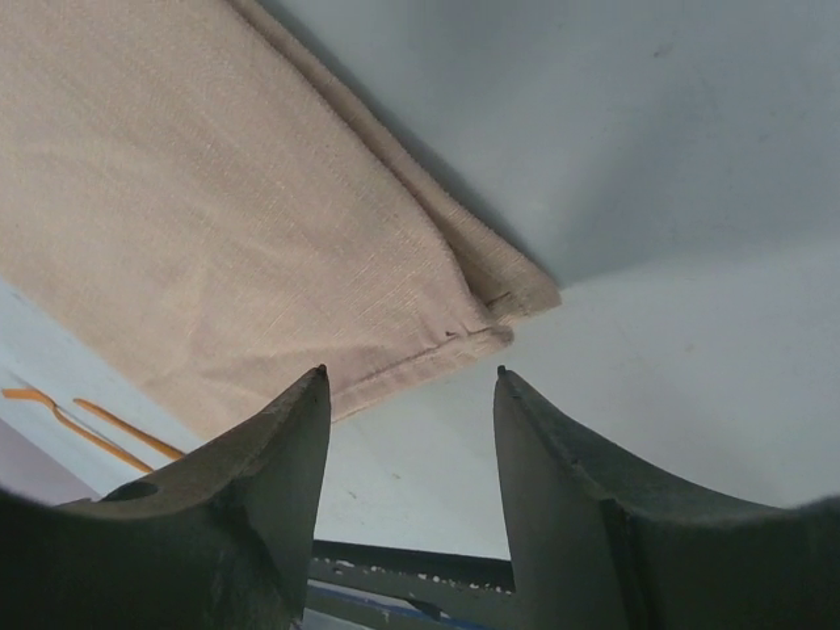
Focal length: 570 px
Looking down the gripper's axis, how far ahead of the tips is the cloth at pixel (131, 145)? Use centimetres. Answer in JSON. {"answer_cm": 8.3}
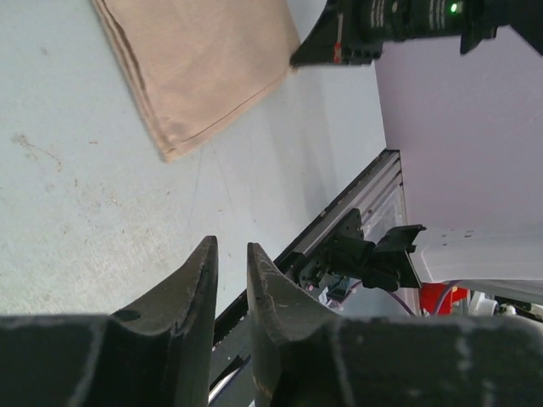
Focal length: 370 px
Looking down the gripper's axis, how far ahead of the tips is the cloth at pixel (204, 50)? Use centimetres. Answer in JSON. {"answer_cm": 28.6}
